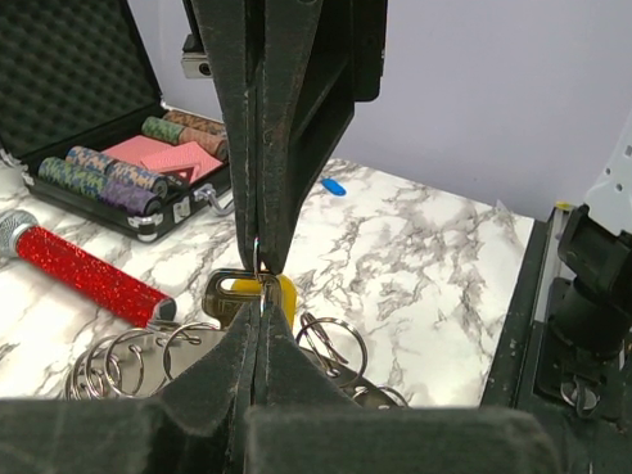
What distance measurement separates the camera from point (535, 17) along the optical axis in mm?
680

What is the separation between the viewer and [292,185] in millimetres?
158

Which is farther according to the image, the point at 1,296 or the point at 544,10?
the point at 544,10

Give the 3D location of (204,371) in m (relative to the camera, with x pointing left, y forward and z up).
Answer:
(0.021, 0.092, -0.025)

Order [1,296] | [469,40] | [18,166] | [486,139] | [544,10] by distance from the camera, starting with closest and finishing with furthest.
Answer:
[1,296]
[18,166]
[544,10]
[469,40]
[486,139]

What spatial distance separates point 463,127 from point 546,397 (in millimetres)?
447

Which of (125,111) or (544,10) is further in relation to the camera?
(125,111)

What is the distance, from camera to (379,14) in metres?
0.170

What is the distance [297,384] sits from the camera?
0.283 feet

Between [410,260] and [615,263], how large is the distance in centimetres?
23.0

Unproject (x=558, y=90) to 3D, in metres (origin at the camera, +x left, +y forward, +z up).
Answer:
(-0.328, 0.708, 0.199)

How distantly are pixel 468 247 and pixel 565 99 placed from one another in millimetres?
253

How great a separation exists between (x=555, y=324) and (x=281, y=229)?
458mm

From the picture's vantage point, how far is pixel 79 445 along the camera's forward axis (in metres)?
0.031

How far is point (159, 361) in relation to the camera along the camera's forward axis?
0.437 meters

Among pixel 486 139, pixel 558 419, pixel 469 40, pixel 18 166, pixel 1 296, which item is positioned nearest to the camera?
pixel 558 419

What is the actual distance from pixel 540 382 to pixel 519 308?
11.5cm

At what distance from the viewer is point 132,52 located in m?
0.786

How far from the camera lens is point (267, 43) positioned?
0.455 feet

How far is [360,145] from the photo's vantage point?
85.9 centimetres

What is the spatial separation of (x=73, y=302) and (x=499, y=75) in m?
0.626

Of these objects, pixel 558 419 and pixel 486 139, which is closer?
pixel 558 419

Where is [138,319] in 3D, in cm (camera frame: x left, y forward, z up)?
(16.2, 44.5, -7.5)
